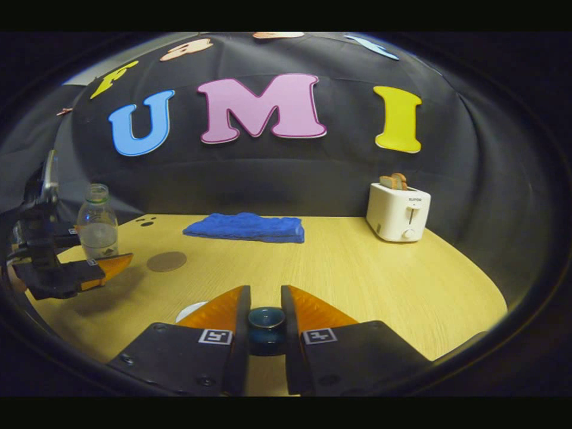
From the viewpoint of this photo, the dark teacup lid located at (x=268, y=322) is 9.5 cm away.
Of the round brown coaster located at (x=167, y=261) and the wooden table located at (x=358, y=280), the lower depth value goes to the wooden table.
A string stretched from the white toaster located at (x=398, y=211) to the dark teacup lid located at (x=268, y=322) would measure 44.8 cm.
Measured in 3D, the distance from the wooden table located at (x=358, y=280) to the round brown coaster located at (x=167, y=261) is 42.9 cm.
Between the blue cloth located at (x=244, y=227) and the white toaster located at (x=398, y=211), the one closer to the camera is the white toaster.
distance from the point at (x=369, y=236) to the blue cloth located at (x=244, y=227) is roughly 36.5 cm
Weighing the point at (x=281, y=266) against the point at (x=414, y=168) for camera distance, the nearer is the point at (x=281, y=266).
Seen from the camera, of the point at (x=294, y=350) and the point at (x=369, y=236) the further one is the point at (x=369, y=236).
